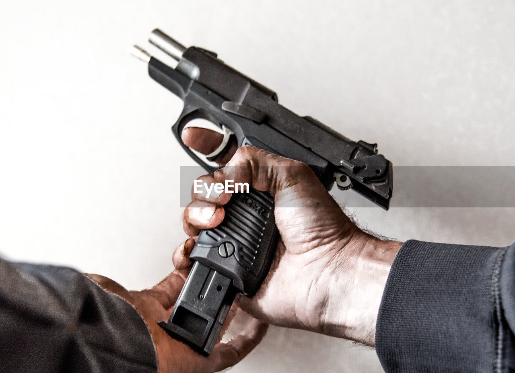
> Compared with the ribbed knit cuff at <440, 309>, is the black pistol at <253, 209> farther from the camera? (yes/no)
Yes
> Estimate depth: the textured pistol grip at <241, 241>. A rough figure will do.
Around 52 cm.
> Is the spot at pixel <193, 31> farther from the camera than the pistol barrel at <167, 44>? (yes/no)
Yes
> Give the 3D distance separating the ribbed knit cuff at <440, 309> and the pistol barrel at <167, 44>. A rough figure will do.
roughly 31 cm
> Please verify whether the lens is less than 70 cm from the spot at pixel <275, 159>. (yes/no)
Yes
